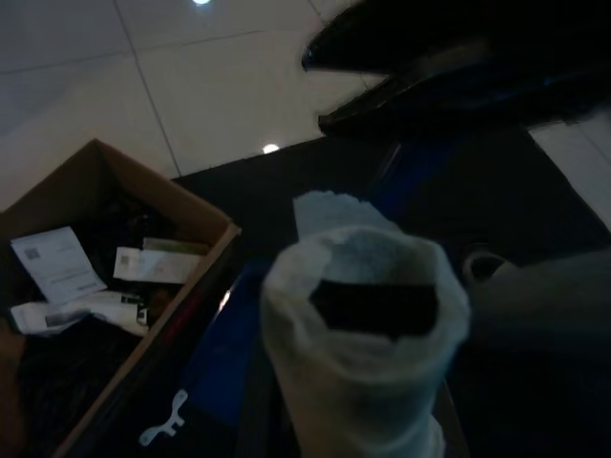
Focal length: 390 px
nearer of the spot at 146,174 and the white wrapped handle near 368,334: The white wrapped handle near 368,334.
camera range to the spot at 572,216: 0.819 m.
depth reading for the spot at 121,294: 0.555 m.
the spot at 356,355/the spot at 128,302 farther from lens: The spot at 128,302.
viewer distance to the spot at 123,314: 0.529 m.
